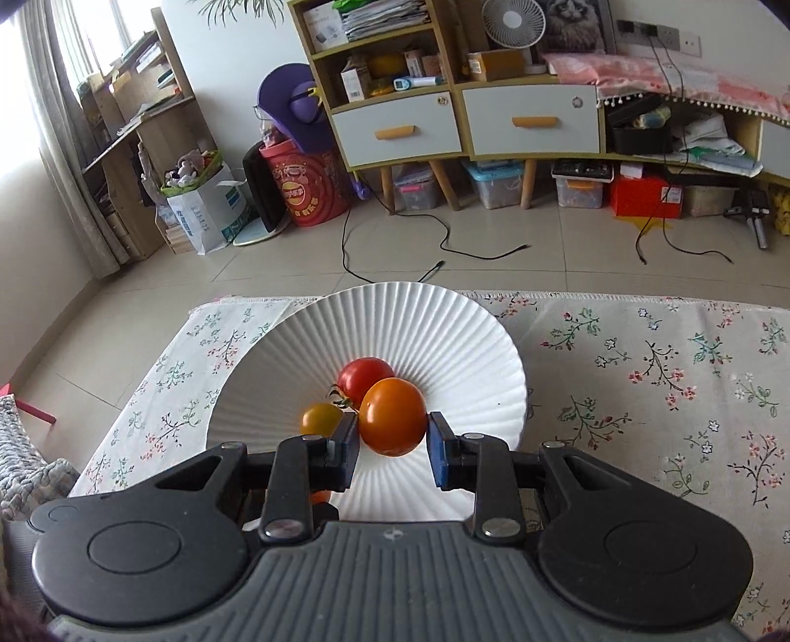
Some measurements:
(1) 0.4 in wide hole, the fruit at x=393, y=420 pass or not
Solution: no
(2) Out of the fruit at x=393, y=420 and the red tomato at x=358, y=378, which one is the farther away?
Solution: the red tomato
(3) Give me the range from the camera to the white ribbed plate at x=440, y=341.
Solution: 24.6 cm
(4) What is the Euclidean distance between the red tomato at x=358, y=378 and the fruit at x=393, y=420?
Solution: 9.8 cm
